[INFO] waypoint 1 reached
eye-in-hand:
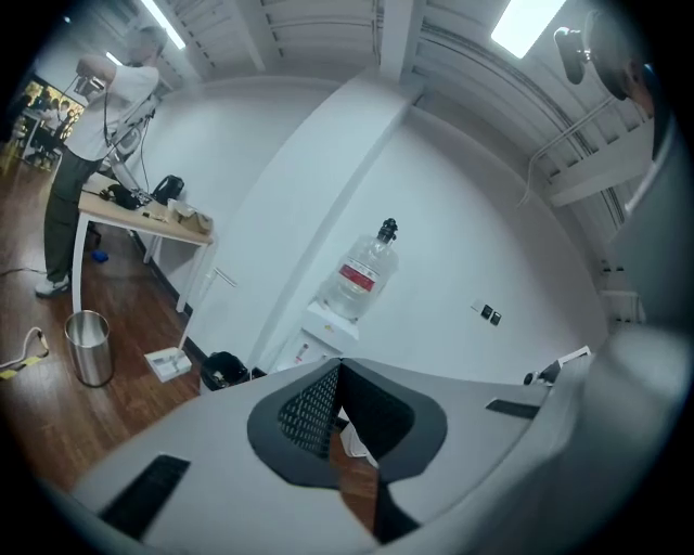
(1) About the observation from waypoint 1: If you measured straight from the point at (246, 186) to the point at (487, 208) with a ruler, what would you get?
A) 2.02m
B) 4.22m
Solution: A
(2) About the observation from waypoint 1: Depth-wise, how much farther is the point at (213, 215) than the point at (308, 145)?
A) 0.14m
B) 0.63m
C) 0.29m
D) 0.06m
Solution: C
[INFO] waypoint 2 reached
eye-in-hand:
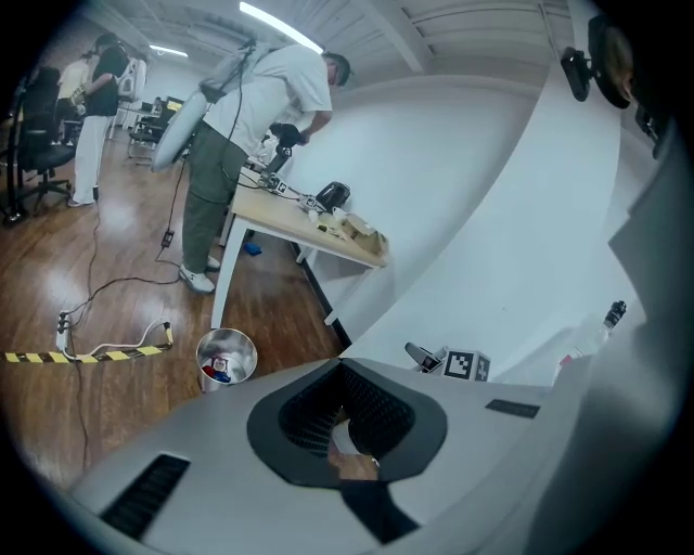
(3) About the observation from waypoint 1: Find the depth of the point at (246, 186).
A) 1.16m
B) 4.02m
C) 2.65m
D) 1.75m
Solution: A
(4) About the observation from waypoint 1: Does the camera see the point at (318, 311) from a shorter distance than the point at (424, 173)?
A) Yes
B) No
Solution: A
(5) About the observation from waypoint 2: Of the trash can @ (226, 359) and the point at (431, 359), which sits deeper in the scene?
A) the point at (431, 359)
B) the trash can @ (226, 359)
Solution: B
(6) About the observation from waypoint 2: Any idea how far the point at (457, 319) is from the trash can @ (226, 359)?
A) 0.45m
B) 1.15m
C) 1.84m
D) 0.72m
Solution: B
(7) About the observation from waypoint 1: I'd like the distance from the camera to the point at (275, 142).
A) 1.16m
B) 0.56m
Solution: A
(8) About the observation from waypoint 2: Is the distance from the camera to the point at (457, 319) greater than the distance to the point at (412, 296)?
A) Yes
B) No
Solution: B
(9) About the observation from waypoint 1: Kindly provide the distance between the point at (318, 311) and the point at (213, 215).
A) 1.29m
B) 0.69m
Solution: A
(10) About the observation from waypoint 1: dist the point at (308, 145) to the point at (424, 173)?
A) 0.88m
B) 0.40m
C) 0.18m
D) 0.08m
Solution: A
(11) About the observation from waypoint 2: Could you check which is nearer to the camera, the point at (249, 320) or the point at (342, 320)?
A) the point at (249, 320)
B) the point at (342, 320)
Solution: A
